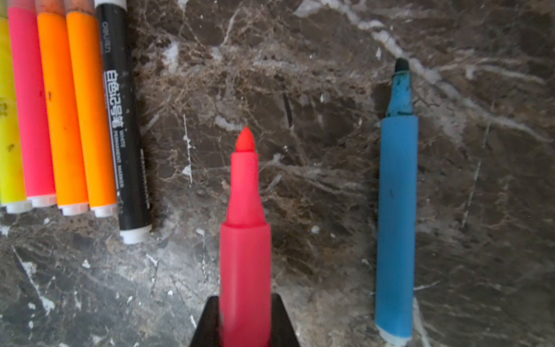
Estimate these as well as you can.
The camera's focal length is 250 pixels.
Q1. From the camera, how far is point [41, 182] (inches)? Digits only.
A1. 4.6

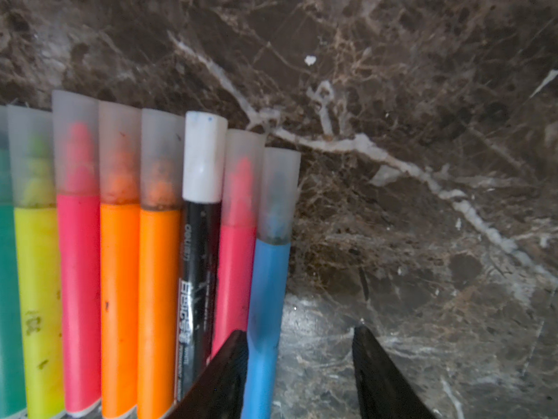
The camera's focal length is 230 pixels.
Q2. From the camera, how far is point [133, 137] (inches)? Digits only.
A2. 3.8

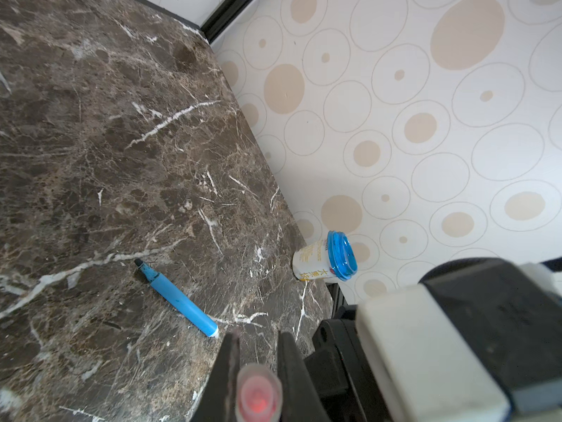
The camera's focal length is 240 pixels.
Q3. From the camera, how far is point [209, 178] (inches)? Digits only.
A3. 14.7

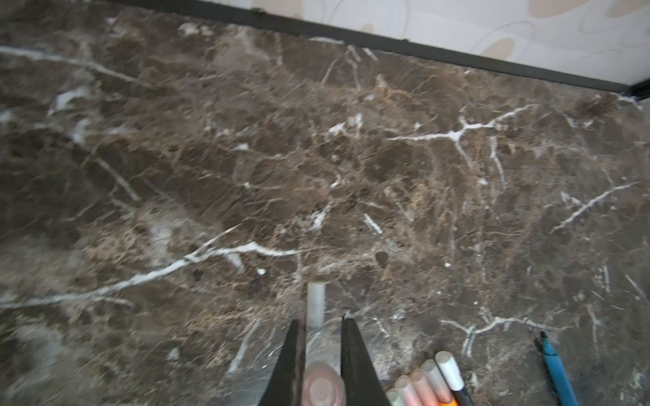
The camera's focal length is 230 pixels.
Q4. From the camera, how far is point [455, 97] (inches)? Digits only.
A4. 11.7

